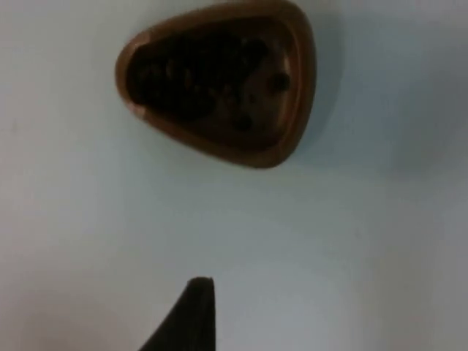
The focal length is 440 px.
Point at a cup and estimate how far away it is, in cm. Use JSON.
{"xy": [220, 81], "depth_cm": 21.9}
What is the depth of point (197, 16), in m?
0.208
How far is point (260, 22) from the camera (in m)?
0.208
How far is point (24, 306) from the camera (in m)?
0.257
